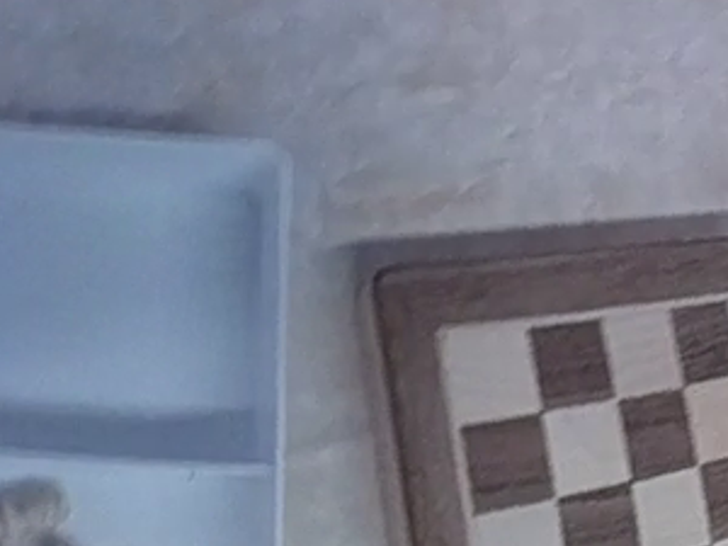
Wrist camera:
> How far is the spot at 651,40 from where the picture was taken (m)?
0.378m
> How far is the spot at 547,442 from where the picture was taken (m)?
0.283m
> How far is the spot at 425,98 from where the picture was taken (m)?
0.337m
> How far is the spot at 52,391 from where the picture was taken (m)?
0.268m
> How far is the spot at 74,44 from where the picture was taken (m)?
0.305m
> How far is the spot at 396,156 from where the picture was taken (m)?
0.326m
